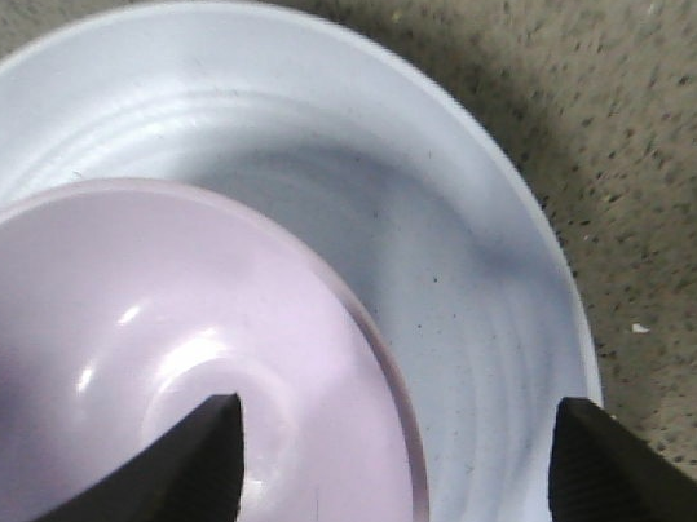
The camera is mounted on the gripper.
Question: Gripper needs to go left or right to reach the bowl seen at <145, 297>? Tell me briefly.
Answer: I'd say left.

Question: Distance of the bowl seen at <145, 297> from the lens, in centimetres? Tell me briefly.
Answer: Depth: 18 centimeters.

